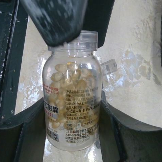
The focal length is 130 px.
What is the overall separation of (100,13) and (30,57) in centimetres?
24.7

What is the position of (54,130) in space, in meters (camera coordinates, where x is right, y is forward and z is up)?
(-0.021, 0.103, -0.039)

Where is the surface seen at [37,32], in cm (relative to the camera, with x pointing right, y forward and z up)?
(-11.2, 33.8, 12.5)

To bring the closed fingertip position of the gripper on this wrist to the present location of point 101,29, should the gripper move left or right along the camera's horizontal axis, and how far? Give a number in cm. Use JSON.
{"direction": "right", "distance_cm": 2.8}

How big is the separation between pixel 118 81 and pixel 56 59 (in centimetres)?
24.9

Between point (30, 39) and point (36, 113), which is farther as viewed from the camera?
point (30, 39)

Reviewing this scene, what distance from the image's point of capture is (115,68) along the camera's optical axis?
11.21 inches

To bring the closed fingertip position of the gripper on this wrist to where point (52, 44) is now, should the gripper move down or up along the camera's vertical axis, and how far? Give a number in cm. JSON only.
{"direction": "up", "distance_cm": 4.4}

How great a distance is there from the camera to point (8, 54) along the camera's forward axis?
1.050 feet

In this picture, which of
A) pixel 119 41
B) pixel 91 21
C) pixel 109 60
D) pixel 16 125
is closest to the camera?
pixel 16 125

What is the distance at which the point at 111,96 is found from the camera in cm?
30.8

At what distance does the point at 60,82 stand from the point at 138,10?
15.27 inches

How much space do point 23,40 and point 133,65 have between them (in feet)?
0.93

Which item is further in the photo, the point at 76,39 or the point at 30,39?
the point at 30,39

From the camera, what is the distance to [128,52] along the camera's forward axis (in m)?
0.34

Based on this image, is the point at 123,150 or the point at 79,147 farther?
the point at 79,147

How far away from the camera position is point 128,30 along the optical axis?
358mm

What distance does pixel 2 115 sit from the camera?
0.932 ft

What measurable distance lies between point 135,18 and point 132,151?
390 mm

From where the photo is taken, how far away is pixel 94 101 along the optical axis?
0.339 ft

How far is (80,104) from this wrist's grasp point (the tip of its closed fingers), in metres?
0.05

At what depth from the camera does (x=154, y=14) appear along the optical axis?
1.238 feet

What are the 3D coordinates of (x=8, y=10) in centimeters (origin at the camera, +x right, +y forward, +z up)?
(-19.6, 34.8, 19.1)

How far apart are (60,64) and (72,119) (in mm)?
41

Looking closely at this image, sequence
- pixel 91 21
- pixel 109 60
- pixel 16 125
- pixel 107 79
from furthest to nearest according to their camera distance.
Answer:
pixel 107 79 > pixel 109 60 > pixel 91 21 > pixel 16 125

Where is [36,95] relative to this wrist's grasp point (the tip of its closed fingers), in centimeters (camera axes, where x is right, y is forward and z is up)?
(-9.2, 14.8, -1.2)

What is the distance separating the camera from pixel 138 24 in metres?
0.36
